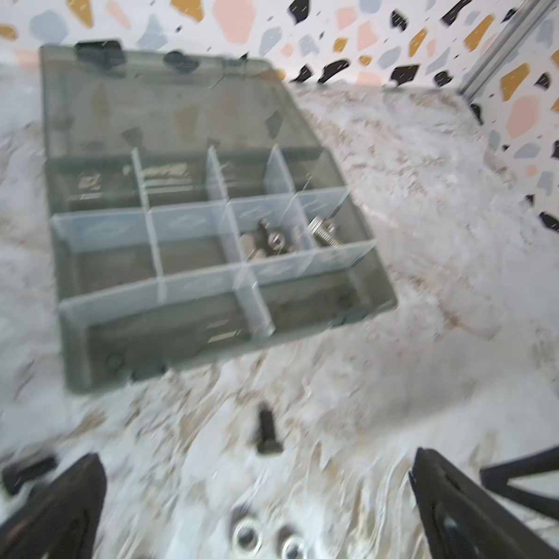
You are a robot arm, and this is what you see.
distance gripper fingertips→the silver screw at [322, 232], in cm? Just the number.
29.0

